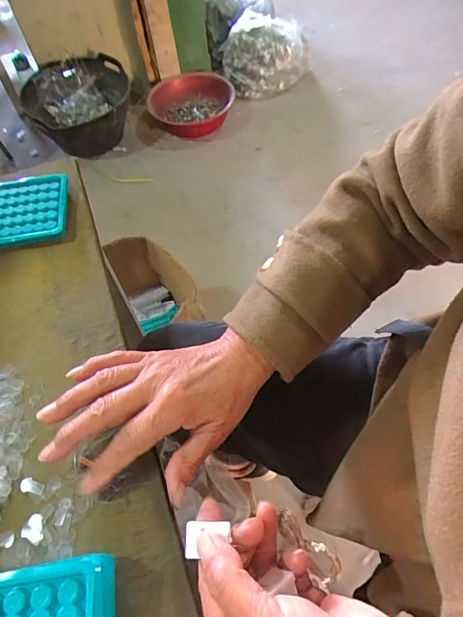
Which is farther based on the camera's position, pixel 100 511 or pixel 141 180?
pixel 141 180

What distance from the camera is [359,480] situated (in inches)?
13.09

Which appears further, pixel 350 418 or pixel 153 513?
pixel 350 418

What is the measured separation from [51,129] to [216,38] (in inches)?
36.15

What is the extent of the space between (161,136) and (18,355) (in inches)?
60.62

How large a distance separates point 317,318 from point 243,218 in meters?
1.18

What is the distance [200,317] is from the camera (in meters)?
0.89

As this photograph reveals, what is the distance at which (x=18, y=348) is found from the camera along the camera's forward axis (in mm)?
351

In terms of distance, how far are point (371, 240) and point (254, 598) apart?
0.838 ft

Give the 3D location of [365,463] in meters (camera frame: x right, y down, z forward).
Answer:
(0.113, 0.131, 0.336)

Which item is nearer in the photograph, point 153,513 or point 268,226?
point 153,513

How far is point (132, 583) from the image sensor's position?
10.04 inches

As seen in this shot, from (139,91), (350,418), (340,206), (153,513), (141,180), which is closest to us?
(153,513)

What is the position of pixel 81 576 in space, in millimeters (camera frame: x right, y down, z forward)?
(-88, 157, 234)

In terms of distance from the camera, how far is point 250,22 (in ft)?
5.69

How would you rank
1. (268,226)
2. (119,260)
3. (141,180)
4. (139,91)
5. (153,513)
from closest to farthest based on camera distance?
(153,513) < (119,260) < (268,226) < (141,180) < (139,91)

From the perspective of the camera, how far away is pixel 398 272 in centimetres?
34.1

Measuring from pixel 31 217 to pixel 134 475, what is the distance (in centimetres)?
28.9

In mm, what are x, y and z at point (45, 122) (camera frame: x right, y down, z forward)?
(-655, -657, 1407)

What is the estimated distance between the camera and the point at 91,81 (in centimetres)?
160.7

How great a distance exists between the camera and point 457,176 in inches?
9.92

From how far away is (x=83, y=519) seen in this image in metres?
0.28

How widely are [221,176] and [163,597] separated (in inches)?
58.63
